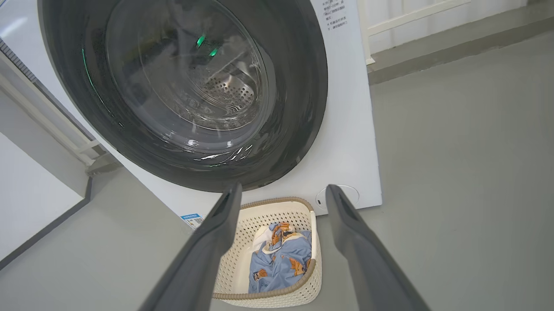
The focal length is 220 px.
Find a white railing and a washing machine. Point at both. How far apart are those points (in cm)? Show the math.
White railing: pixel (418, 14), depth: about 94.7 cm
Washing machine: pixel (214, 87), depth: about 43.5 cm
Offset across the image: about 91.3 cm
Depth offset = 94.7 - 43.5 = 51.2 cm
Straight-line distance = sqrt(offset across the image^2 + depth offset^2) = sqrt(91.3^2 + 51.2^2) = 104.7 cm
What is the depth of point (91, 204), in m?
1.202
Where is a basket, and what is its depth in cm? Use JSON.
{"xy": [289, 210], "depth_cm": 53.5}
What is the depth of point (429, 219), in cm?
48.8
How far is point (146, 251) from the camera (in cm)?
75.1
